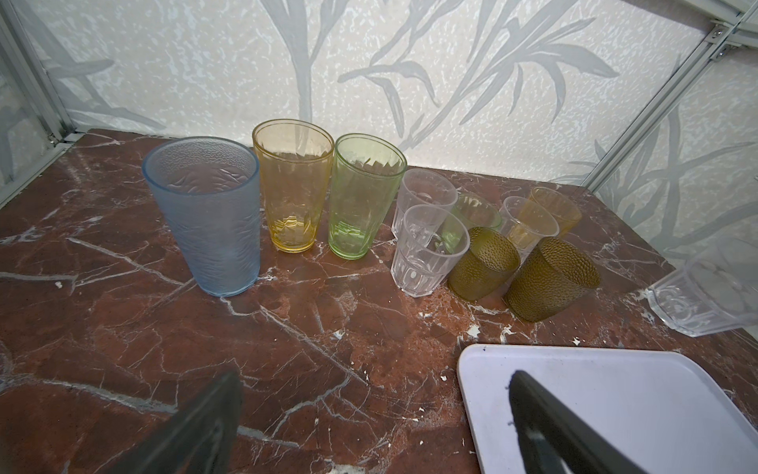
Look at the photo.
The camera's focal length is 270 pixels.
Query: Would the test x > width / 2 evaluate to true for the tall frosted blue-grey tumbler?
Result: No
Query: If you faced the camera, which of your ears, right or left, would be nearer to the tall frosted blue-grey tumbler?
Result: Right
